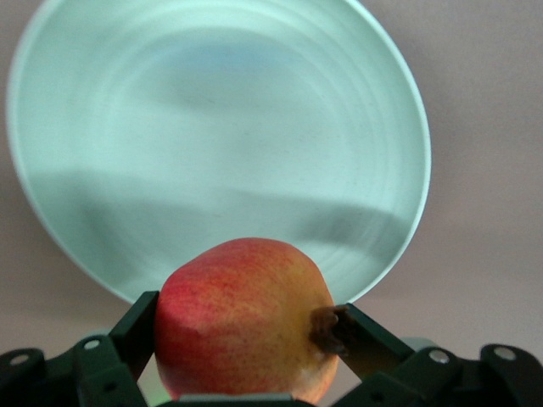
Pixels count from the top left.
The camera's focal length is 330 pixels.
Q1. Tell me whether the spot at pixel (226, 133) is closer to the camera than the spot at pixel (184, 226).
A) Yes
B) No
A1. A) Yes

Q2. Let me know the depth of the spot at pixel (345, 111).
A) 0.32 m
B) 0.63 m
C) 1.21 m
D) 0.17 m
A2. D) 0.17 m

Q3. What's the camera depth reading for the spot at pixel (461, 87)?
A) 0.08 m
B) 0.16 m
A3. B) 0.16 m

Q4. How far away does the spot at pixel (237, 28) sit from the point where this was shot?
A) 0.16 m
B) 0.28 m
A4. A) 0.16 m

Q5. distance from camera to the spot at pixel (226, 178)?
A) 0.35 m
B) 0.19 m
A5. B) 0.19 m

